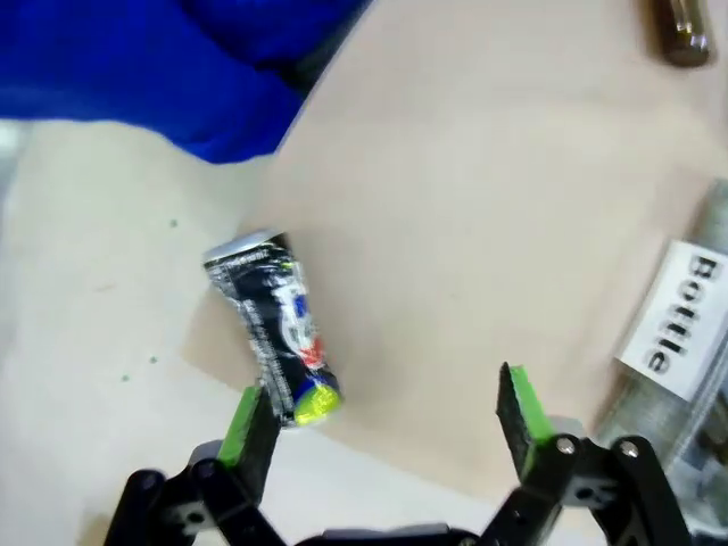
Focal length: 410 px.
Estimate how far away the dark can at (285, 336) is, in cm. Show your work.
Physical size ≈ 10.8 cm
Endpoints: (239, 238), (324, 417)
Size in the image = √((324 − 239)² + (417 − 238)²) = 198 px
Distance = focal length × physical size / size in the image = 410 × 10.8 / 198 = 22.4 cm
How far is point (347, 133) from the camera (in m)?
0.249
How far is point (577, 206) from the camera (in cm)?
26.3
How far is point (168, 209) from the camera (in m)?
1.076
